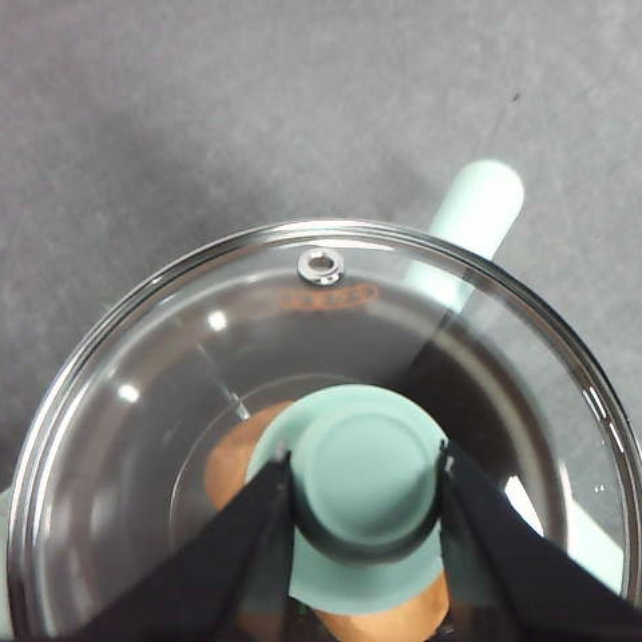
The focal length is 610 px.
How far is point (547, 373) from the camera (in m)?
0.175
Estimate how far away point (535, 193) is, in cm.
39.8
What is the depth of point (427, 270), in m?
0.179
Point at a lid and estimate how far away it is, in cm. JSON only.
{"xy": [280, 313], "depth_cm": 18.0}
